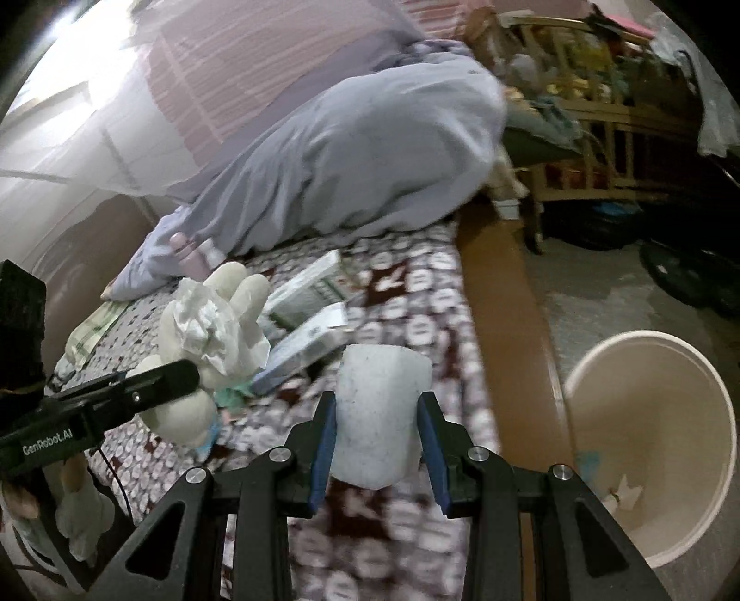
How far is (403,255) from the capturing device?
31.6cm

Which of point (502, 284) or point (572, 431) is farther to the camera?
point (502, 284)

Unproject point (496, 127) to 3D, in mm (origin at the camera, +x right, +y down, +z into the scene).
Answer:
(144, -232, 248)

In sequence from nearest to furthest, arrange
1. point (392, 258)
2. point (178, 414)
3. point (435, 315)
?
point (178, 414) → point (435, 315) → point (392, 258)

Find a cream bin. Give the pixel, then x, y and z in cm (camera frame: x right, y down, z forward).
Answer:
(578, 370), at (21.4, 4.4, 23.8)

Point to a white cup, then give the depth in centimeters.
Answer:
[380,416], 10.9 centimeters

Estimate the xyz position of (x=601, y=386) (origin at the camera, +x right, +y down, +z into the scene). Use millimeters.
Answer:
(290, 73, 269)

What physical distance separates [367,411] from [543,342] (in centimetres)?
16.1

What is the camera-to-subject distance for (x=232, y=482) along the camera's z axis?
0.213 feet

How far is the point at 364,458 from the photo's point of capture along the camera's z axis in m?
0.109

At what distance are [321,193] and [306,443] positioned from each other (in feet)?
1.078

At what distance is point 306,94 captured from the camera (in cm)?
42.6

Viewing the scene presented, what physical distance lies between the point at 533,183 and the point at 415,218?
2.203 feet

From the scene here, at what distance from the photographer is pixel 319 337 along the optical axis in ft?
0.826

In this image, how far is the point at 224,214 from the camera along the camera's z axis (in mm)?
488

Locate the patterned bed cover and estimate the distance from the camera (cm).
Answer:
(407, 287), 27.5 cm

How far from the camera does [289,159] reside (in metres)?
0.328

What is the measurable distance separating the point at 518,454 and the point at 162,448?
423mm

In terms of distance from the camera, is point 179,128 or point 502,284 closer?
point 502,284

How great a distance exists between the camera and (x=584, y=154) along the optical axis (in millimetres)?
561

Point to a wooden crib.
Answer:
(601,139)

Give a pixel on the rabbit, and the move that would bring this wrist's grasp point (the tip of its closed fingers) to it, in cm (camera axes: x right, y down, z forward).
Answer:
(185,416), offset (-9.2, 0.7, -1.6)
